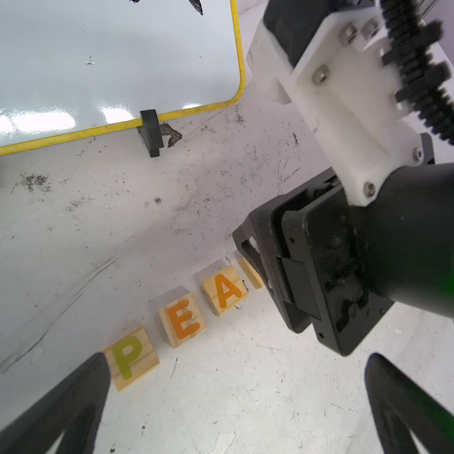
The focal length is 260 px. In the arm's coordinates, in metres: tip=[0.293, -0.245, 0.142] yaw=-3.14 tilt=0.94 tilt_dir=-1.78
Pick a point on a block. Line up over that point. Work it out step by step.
Block: at (131, 356)
Spot straight below the gripper: (197, 360)
Error right in the image ≈ -0.048 m
Error up in the image ≈ 0.003 m
Image right, in the arm's axes = (cos(yaw), sin(yaw)) = (cos(-3.14), sin(-3.14)) = (-1.000, -0.002)
Image up, in the arm's axes = (-sin(yaw), cos(yaw)) = (0.002, -1.000)
Move = error right × image right + error up × image up = -0.048 × (-1.000, -0.002) + 0.003 × (0.002, -1.000) = (0.048, -0.003) m
New position = tip + move = (0.293, -0.245) + (0.048, -0.003) = (0.341, -0.248) m
Length of the move = √(0.048² + (-0.003)²) = 0.048 m
Lined up to begin with (within 0.02 m)? 0.048 ≥ 0.02, so no
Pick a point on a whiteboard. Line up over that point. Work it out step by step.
Whiteboard: at (3, 74)
Spot straight below the gripper: (197, 360)
Error right in the image ≈ -0.159 m
Error up in the image ≈ 0.174 m
Image right, in the arm's axes = (cos(yaw), sin(yaw)) = (cos(-3.14), sin(-3.14)) = (-1.000, -0.002)
Image up, in the arm's axes = (-sin(yaw), cos(yaw)) = (0.002, -1.000)
Move = error right × image right + error up × image up = -0.159 × (-1.000, -0.002) + 0.174 × (0.002, -1.000) = (0.159, -0.174) m
New position = tip + move = (0.293, -0.245) + (0.159, -0.174) = (0.452, -0.419) m
Length of the move = √(0.159² + (-0.174)²) = 0.236 m
Lined up to begin with (within 0.02 m)? 0.236 ≥ 0.02, so no
